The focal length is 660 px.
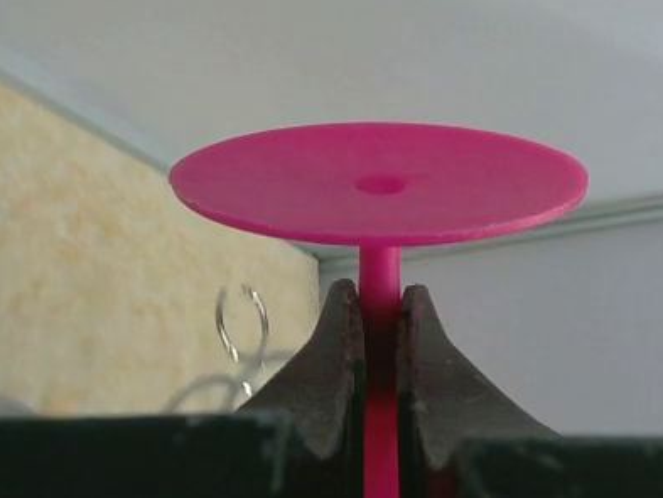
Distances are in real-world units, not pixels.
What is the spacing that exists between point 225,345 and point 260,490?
2.580 ft

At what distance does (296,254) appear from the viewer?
103.2 centimetres

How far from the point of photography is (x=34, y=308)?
549 mm

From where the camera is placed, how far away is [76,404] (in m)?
0.578

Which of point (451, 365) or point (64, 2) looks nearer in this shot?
point (451, 365)

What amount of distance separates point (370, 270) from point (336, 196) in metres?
0.022

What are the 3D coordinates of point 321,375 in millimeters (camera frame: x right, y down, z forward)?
(-1, 17, 93)

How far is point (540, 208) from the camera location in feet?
0.329

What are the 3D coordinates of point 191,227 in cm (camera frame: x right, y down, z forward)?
(-16.0, -2.6, 77.5)

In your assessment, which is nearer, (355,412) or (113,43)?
(355,412)

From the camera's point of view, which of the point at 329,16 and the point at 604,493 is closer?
the point at 604,493

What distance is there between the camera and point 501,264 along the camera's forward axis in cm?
104.1

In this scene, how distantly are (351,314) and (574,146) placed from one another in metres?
0.728

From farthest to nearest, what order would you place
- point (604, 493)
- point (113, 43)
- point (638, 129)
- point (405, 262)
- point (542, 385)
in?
point (405, 262) → point (542, 385) → point (638, 129) → point (113, 43) → point (604, 493)

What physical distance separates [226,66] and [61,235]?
0.206 meters

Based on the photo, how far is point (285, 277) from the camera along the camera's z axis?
98.1 cm

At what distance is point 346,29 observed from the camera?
54.5 centimetres

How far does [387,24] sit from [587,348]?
634 mm

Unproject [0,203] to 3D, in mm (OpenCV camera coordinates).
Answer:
(-258, -36, 532)

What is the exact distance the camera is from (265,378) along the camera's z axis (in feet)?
2.866

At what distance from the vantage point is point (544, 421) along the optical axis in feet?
3.165

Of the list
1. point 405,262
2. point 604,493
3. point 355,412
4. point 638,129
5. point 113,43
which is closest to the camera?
point 604,493

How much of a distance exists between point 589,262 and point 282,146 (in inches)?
37.19
